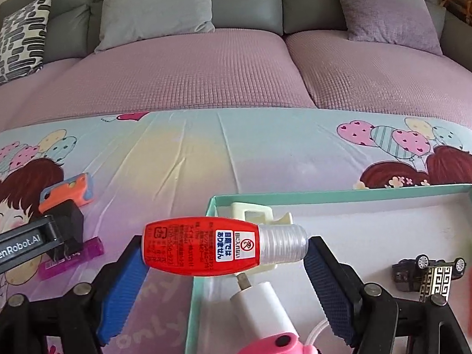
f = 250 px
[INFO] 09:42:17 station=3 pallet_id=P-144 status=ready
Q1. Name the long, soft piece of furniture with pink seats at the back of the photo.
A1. It is a sofa with pink seat cushions and grey back cushions.

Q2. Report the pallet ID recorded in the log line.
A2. The pallet ID recorded is P-144.

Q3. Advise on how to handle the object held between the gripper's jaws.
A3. Hold it firmly around its middle without squeezing too hard, so it doesn't slip out or get crushed.

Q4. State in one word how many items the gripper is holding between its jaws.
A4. One

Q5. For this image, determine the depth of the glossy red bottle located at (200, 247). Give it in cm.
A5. 10.2 cm

